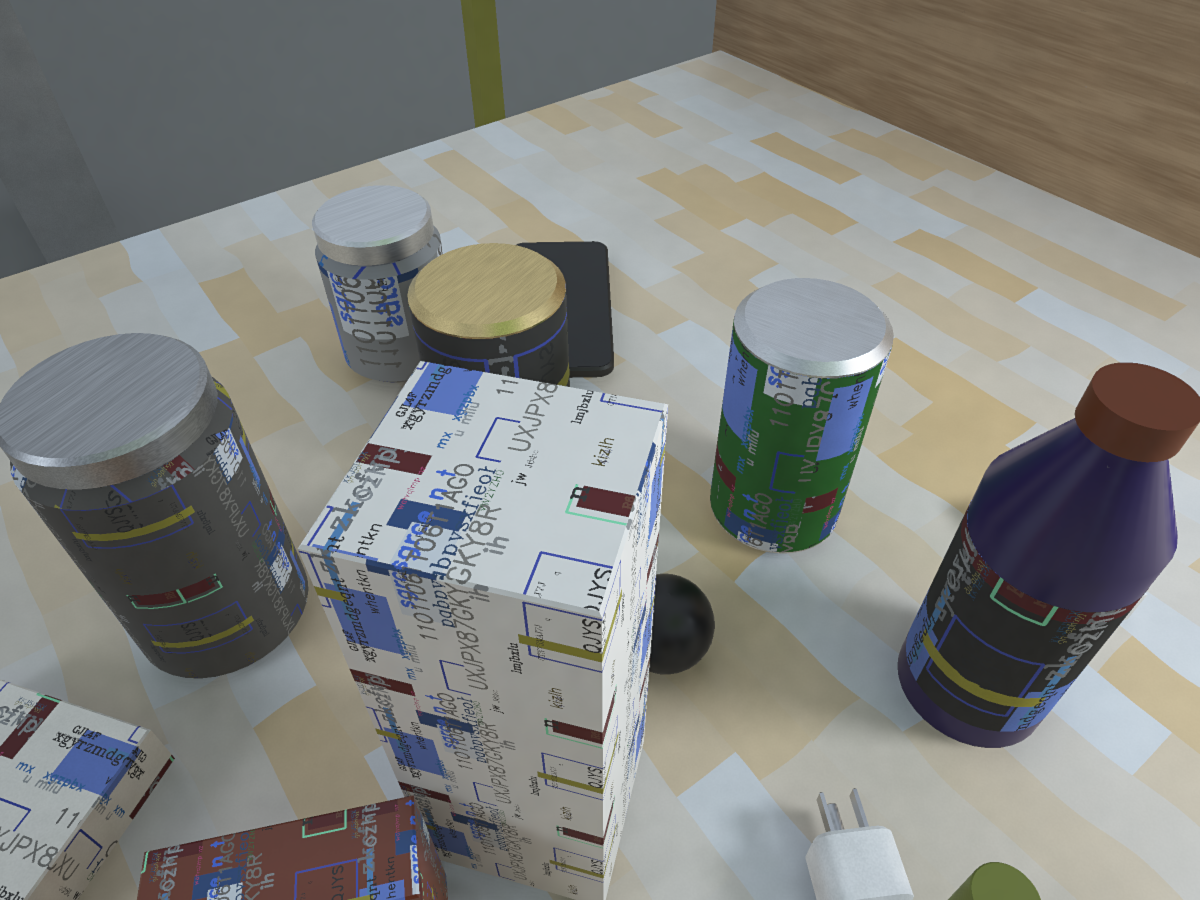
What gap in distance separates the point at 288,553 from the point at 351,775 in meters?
0.098

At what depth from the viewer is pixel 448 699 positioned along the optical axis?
21.2 cm

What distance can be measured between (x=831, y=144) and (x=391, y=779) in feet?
2.050

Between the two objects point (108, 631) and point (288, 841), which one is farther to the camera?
point (108, 631)

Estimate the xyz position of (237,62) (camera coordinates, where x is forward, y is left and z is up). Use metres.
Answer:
(2.566, 1.118, 1.195)

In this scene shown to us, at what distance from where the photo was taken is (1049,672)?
0.982ft

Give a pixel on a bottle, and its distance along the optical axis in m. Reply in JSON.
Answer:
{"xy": [1050, 559], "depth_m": 0.264}

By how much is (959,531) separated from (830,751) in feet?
0.352

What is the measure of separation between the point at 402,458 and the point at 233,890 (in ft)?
0.468

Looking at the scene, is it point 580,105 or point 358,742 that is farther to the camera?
point 580,105

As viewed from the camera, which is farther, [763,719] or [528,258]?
[528,258]

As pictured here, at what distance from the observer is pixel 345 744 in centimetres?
34.6

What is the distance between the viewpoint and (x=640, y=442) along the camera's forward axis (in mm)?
200

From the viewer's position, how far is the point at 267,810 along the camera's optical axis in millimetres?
327

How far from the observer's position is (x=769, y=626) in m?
0.384

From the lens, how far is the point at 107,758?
314 mm

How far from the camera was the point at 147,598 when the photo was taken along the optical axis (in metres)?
0.317

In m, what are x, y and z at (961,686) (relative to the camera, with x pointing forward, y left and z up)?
(0.323, -0.140, -0.092)

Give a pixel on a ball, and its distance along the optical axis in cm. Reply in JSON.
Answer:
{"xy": [679, 625], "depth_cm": 34.0}
